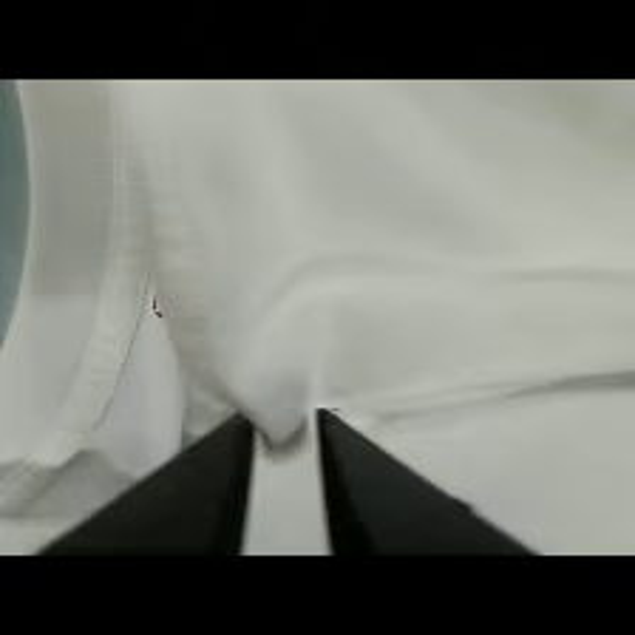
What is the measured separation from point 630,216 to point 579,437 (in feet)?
0.307

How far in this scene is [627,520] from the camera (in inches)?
12.47

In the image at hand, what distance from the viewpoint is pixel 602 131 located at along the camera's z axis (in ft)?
0.768

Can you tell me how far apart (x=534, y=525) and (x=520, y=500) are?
0.019 m

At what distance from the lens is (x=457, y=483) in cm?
26.7

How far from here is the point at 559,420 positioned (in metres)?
0.276

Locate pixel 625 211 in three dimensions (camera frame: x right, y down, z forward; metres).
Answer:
(0.120, -0.043, 0.248)

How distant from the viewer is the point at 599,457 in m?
0.294

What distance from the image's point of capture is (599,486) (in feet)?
0.988

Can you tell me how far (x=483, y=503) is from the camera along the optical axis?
277 mm

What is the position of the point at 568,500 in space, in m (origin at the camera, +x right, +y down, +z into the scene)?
(0.119, 0.075, 0.296)

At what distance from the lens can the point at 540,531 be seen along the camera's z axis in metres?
0.297

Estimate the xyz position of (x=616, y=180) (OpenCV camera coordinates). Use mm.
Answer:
(114, -53, 243)

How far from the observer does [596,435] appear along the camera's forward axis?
28.8 cm

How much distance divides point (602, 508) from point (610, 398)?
59 millimetres
